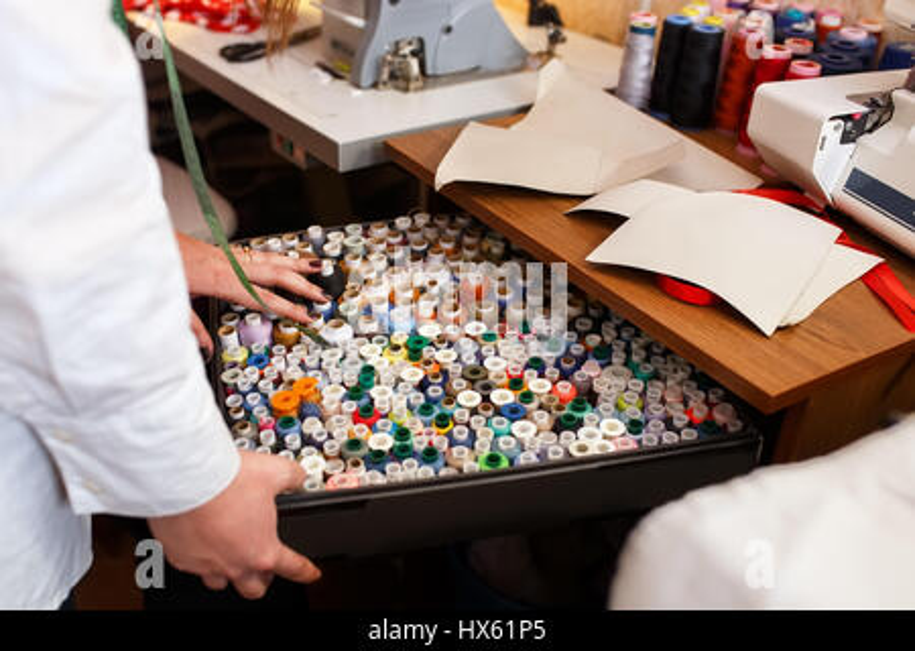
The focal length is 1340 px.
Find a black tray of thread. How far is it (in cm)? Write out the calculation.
Position in the image: (503, 493)
Edges: (279, 513), (755, 464)
Size in the image = sqrt((755 - 279)^2 + (513 - 464)^2) = 479 px
True size ≈ 47.4 cm
Depth = focal length * true size / size in the image = 1340 * 47.4 / 479 = 132.6 cm
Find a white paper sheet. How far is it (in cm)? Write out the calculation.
Position in the image: (728, 249)
Edges: (615, 232), (822, 263)
Size in the image = sqrt((822 - 615)^2 + (263 - 232)^2) = 209 px
True size ≈ 22.3 cm
Depth = focal length * true size / size in the image = 1340 * 22.3 / 209 = 143.0 cm
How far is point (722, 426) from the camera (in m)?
1.391
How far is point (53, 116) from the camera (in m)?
0.981
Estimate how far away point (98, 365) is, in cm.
103.0
